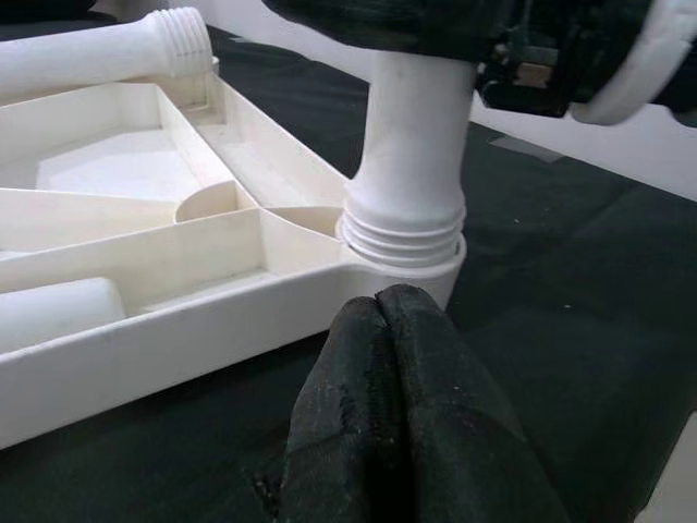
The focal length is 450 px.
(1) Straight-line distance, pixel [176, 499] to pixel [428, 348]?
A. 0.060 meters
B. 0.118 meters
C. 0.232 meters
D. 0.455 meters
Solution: B
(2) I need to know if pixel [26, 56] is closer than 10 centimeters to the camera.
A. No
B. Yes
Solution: A
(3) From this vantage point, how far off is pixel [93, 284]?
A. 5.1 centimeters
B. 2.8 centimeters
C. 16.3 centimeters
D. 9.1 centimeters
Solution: C
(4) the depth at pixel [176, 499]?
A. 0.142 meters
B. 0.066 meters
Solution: A
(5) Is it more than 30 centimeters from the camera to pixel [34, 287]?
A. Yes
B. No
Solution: B
